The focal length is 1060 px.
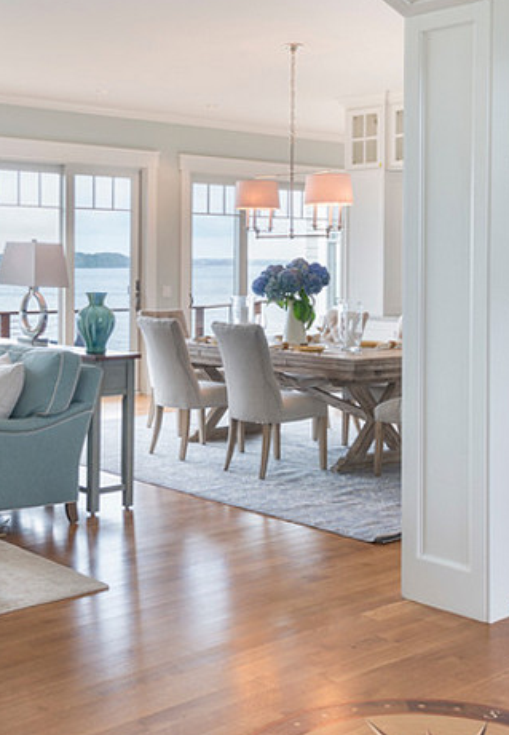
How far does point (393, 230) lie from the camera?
9.71 meters

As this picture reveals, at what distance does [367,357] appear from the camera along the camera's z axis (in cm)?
625

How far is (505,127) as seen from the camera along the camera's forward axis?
3.77 m

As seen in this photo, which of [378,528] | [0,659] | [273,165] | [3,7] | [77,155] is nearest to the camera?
[0,659]

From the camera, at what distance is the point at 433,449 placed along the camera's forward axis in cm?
404

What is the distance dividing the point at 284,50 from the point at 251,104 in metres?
2.53

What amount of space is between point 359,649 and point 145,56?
210 inches

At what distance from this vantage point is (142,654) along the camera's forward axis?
3.52 m

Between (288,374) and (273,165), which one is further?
(273,165)

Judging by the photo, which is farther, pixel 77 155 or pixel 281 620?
pixel 77 155

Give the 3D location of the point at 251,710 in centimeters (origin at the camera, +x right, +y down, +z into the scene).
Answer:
(-1, 96, 311)

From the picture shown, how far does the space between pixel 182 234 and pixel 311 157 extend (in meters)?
2.27

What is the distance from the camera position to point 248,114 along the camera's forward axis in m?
10.6

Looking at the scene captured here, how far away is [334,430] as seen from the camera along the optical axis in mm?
8326

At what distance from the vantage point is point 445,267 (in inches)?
153

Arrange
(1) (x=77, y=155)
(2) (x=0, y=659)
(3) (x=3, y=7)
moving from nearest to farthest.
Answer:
(2) (x=0, y=659), (3) (x=3, y=7), (1) (x=77, y=155)

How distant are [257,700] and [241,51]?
5455 millimetres

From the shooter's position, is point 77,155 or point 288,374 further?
point 77,155

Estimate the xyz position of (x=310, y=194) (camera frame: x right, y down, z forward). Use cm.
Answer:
(43, -133, 801)

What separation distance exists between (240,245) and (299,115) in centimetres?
156

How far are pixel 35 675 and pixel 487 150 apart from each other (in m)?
2.31

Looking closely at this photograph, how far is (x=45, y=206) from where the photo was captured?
9759mm

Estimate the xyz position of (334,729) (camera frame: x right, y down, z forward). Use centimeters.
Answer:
(21, 97, 298)
